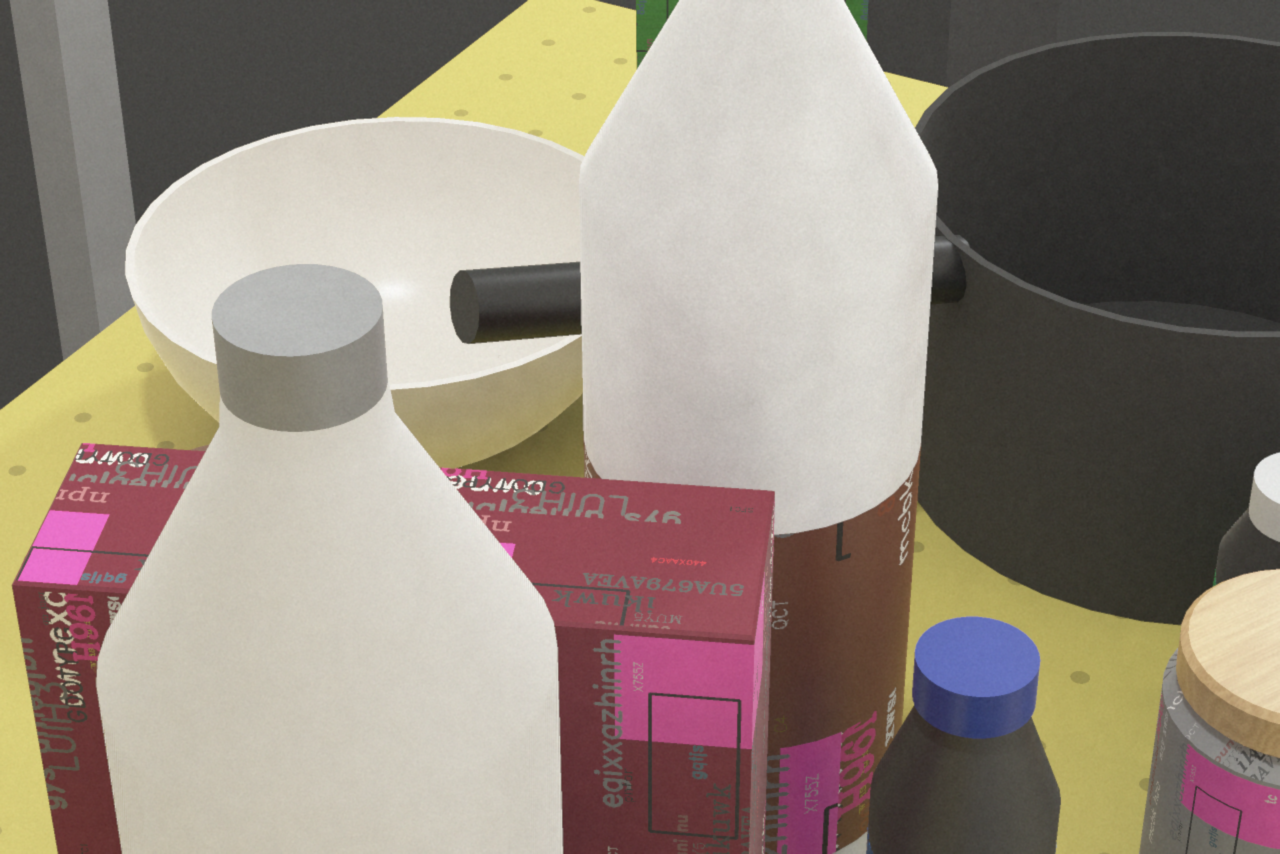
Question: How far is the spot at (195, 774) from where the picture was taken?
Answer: 50.0 centimetres

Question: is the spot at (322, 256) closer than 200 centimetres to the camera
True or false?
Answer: True

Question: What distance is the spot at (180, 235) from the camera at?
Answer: 100.1 centimetres

